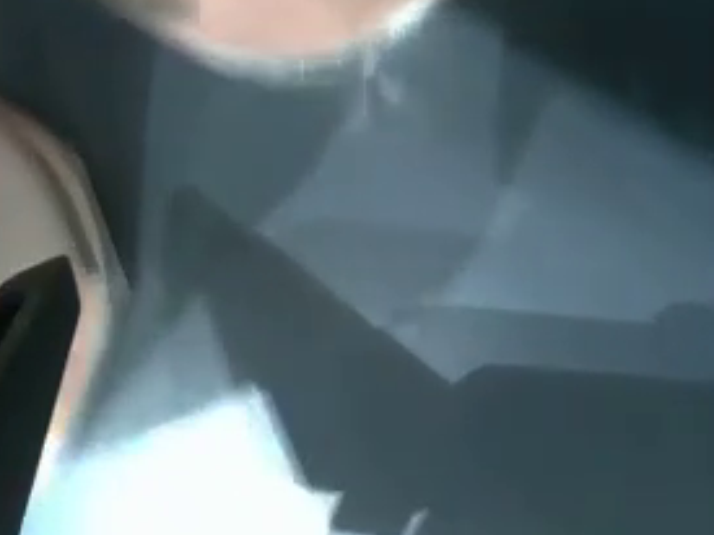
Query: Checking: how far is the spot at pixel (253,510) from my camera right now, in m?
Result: 0.157
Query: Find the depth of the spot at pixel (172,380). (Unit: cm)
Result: 16.2
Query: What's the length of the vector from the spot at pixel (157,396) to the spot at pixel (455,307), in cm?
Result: 6.2
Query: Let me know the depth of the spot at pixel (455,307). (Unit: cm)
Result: 14.1
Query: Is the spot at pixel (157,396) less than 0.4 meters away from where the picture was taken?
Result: yes
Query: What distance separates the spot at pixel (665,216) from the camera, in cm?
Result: 13.4
